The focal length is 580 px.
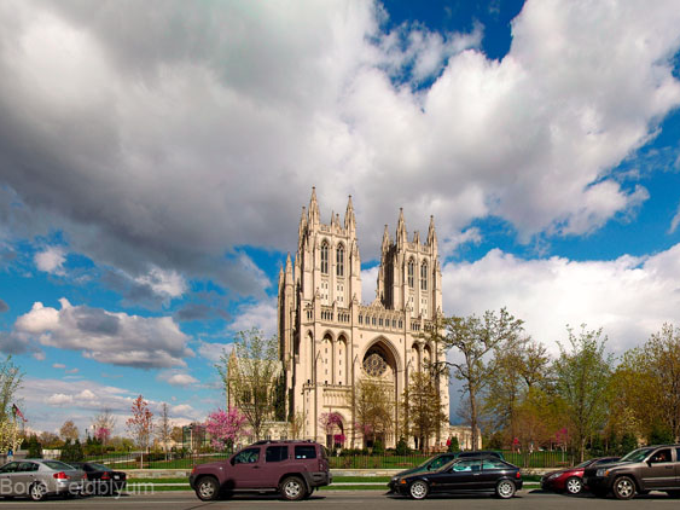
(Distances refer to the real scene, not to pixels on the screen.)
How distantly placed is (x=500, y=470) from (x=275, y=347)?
106ft

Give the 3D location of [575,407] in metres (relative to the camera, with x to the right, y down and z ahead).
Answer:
(13.81, 8.97, 33.65)

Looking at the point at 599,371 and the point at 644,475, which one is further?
the point at 599,371

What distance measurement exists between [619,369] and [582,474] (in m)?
39.8

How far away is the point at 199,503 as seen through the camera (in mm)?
17959

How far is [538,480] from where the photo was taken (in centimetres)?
2706

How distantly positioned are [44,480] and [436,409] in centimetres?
4878

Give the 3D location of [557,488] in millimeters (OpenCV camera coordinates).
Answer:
(8239, 8865, 21765)

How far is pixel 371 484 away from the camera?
2537 cm

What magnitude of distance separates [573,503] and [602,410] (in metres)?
19.5

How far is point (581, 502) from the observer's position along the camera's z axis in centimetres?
1789

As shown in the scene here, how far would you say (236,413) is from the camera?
64127 millimetres

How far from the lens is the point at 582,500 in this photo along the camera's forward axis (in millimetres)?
18337

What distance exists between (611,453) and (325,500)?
33.7 metres

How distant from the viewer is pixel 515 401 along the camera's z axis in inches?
1814

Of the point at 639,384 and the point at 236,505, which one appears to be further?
the point at 639,384

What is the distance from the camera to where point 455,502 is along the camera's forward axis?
18.0 m

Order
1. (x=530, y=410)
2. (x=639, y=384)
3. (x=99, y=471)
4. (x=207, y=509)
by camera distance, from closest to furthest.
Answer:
(x=207, y=509) < (x=99, y=471) < (x=639, y=384) < (x=530, y=410)

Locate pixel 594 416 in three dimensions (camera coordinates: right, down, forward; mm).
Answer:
(15075, 9552, 33940)

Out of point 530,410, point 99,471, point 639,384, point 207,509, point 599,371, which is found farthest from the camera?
point 530,410

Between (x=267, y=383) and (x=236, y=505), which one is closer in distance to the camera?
(x=236, y=505)

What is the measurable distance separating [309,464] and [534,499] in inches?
295

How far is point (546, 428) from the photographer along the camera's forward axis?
175 feet
